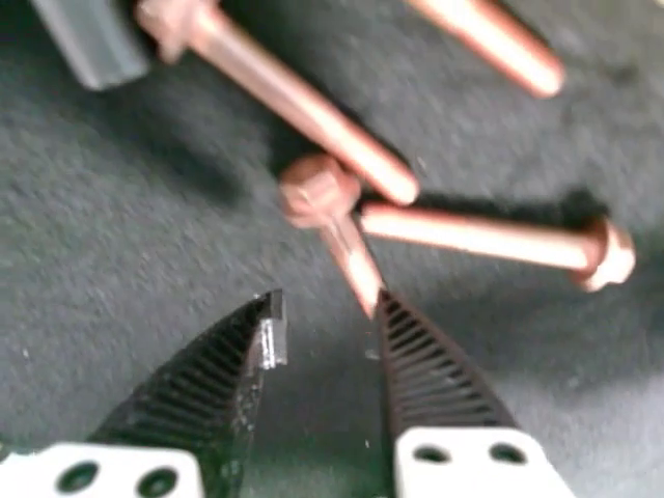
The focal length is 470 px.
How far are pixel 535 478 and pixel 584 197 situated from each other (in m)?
0.076

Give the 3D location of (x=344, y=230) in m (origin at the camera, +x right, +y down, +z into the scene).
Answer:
(0.007, -0.003, 0.132)

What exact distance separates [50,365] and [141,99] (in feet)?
0.388

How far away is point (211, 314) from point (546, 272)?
0.105m

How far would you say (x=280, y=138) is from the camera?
124 mm

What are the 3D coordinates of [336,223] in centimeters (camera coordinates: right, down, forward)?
(0.4, -0.5, 13.0)

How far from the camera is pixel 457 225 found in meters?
0.127

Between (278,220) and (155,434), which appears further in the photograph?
(278,220)

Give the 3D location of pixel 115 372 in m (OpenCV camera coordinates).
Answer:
(-0.078, 0.050, 0.180)

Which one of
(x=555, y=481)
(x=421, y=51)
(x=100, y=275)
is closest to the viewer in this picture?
(x=555, y=481)

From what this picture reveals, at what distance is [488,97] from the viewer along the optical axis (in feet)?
0.363

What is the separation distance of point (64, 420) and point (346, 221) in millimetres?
157

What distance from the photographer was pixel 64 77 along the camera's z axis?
122 mm

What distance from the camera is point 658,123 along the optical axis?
0.109 metres

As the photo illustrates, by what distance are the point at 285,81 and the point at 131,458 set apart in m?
0.084

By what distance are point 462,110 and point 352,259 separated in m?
0.050

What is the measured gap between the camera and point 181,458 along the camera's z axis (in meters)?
0.075

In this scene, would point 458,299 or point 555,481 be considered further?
point 458,299

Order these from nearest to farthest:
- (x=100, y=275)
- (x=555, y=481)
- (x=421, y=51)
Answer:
(x=555, y=481)
(x=421, y=51)
(x=100, y=275)

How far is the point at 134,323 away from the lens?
0.542ft

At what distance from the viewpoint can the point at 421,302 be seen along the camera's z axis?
146mm

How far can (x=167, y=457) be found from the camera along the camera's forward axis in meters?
0.075

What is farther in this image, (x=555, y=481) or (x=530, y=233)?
(x=530, y=233)
